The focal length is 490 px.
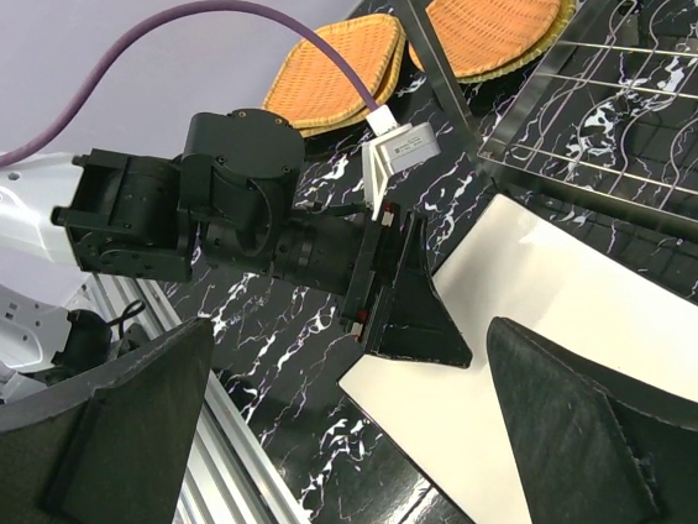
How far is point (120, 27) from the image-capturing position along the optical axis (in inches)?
27.55

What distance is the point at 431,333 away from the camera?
33.9 cm

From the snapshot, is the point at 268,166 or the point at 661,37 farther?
the point at 661,37

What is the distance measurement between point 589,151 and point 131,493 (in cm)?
47.2

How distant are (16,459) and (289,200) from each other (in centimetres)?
25.2

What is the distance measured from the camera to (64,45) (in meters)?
0.67

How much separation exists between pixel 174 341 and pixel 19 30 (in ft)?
2.38

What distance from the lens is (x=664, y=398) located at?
82 millimetres

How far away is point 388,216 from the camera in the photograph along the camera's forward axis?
33.1 cm

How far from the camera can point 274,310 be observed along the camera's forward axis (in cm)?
57.1

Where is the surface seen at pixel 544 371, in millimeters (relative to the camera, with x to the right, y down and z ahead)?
(43, 24, 104)

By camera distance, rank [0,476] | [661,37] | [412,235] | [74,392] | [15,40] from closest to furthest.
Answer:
[0,476], [74,392], [412,235], [661,37], [15,40]

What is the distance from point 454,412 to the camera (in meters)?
0.38

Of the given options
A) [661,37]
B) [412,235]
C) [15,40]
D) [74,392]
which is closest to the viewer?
[74,392]

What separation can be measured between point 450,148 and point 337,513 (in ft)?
1.28

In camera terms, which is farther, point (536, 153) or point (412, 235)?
point (536, 153)

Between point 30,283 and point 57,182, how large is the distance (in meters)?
0.61

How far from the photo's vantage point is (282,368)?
1.715 feet

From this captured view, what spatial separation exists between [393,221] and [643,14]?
1.289 feet

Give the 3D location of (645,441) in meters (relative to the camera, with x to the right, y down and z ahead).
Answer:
(0.042, 0.026, 0.068)

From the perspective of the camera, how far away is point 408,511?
1.265 ft

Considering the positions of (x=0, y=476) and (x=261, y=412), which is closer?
(x=0, y=476)

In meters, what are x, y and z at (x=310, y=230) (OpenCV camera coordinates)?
(-0.026, -0.021, 0.331)
